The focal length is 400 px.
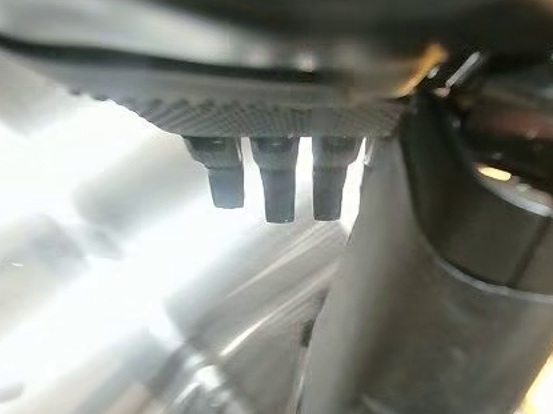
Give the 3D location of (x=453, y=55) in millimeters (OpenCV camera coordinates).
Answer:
(22, -19, 50)

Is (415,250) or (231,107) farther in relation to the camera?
(231,107)

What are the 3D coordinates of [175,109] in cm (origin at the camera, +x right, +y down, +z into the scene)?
(-1.8, -1.7, 7.8)

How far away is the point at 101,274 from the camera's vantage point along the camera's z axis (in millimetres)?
384

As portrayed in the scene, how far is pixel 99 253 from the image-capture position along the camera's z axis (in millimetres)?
387

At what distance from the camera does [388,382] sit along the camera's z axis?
5.4 centimetres

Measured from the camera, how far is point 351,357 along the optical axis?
58mm

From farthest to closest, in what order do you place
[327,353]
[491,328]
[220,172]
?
1. [220,172]
2. [327,353]
3. [491,328]

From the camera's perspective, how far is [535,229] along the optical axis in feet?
0.129

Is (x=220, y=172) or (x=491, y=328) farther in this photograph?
(x=220, y=172)

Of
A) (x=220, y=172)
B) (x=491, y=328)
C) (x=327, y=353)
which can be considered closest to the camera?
(x=491, y=328)

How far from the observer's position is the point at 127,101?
7.2cm

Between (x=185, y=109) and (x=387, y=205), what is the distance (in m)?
0.043

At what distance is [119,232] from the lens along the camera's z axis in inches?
14.95

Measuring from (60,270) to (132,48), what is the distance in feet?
1.156

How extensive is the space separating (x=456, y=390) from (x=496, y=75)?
0.136 ft

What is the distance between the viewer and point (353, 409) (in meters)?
0.059

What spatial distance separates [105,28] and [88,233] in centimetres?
36.1

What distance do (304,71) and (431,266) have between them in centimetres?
3.0

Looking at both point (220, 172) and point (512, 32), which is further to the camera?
point (220, 172)

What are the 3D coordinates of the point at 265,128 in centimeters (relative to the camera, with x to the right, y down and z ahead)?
(-0.2, -1.5, 8.3)

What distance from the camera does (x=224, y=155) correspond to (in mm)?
143

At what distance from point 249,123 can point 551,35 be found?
0.052 metres
